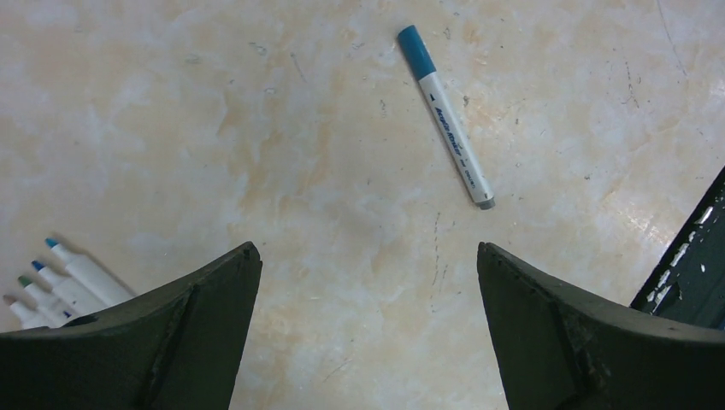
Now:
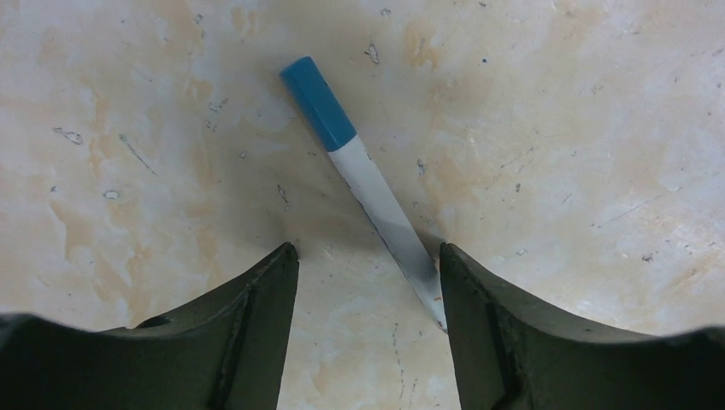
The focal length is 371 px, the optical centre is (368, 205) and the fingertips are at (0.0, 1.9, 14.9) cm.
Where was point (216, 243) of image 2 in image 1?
[331, 135]
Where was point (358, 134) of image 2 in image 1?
[436, 71]
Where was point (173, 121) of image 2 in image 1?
[328, 50]
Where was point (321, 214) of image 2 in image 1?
[404, 123]
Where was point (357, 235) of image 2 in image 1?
[423, 141]
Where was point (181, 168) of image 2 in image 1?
[323, 80]
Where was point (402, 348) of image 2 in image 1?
[440, 236]
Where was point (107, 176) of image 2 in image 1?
[272, 78]
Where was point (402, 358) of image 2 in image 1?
[439, 244]
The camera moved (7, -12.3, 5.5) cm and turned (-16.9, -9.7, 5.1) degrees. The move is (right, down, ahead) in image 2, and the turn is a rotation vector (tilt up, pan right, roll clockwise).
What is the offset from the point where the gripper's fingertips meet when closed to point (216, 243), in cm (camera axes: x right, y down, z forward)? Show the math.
Match in image 1: (331, 135)
Lens distortion: small
Without the rotation = (331, 135) rotated by (16.9, 9.7, -5.1) degrees = (382, 13)
Disparity in y = 13 - 243 = -230 px
Pixels from centre = 13 - 205 = -192 px
Depth = (focal length · move down - pixels from centre · move ahead) / disparity = (371 · (-12.3) - (-192) · 5.5) / (-230) = (-4563.3 - (-1056)) / (-230) = -3507.3 / (-230) = 15.2 cm
Right of the camera = (x - centre x) · depth / focal length = (216 - 368) · 15.2 / 371 = -6.2 cm
Down from the camera = (y - centre y) · depth / focal length = (243 - 205) · 15.2 / 371 = 1.6 cm
From the fingertips = (right, down, depth) - fingertips = (-6.2, 1.6, 15.2) - (0.0, 1.9, 14.9) = (-6.2, -0.3, 0.3) cm
Would closing now pinch that exact spot? no
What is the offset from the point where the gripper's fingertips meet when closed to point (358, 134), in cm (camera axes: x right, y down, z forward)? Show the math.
Match in image 1: (436, 71)
Lens distortion: small
Without the rotation = (436, 71) rotated by (16.9, 9.7, -5.1) degrees = (502, -94)
Disparity in y = -94 - 134 = -228 px
Pixels from centre = -94 - 205 = -299 px
Depth = (focal length · move down - pixels from centre · move ahead) / disparity = (371 · (-12.3) - (-299) · 5.5) / (-228) = (-4563.3 - (-1644.5)) / (-228) = -2918.8 / (-228) = 12.8 cm
Right of the camera = (x - centre x) · depth / focal length = (358 - 368) · 12.8 / 371 = -0.3 cm
Down from the camera = (y - centre y) · depth / focal length = (134 - 205) · 12.8 / 371 = -2.4 cm
From the fingertips = (right, down, depth) - fingertips = (-0.3, -2.4, 12.8) - (0.0, 1.9, 14.9) = (-0.3, -4.3, -2.1) cm
Would closing now pinch that exact spot? no
